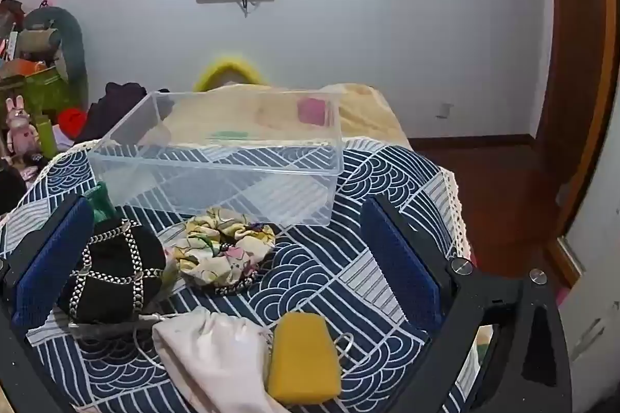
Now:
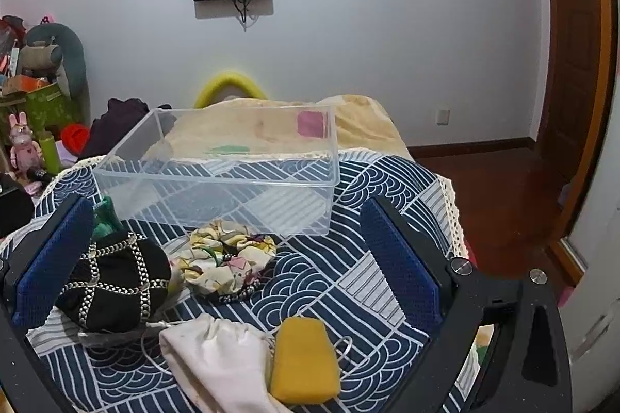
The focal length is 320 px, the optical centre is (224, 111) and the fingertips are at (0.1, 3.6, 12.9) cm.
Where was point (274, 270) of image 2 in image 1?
[272, 261]
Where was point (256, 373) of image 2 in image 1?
[254, 371]
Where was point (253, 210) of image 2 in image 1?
[251, 198]
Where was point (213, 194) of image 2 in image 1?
[211, 180]
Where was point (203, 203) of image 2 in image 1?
[200, 190]
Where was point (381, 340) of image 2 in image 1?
[383, 337]
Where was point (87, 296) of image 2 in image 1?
[78, 285]
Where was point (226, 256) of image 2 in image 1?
[223, 246]
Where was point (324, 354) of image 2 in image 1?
[324, 352]
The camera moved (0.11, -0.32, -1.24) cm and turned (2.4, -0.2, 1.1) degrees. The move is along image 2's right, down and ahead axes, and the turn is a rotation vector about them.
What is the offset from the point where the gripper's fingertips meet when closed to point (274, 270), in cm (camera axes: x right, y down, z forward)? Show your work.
Same point in image 1: (272, 261)
Lens distortion: too large to triangulate
Estimated depth ~ 26.9 cm
Right of the camera ~ 4.6 cm
Down from the camera ~ 14.7 cm
From the fingertips = (right, down, depth) - fingertips = (4.6, 14.7, 26.9) - (0.1, 3.6, 12.9) = (4.5, 11.1, 14.0) cm
Between the fingers? no
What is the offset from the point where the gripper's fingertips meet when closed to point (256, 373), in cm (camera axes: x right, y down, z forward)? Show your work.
Same point in image 1: (254, 371)
Lens distortion: too large to triangulate
Estimated depth ~ 14.2 cm
Right of the camera ~ 1.9 cm
Down from the camera ~ 15.5 cm
From the fingertips = (right, down, depth) - fingertips = (1.9, 15.5, 14.2) - (0.1, 3.6, 12.9) = (1.8, 11.9, 1.3) cm
Between the fingers? no
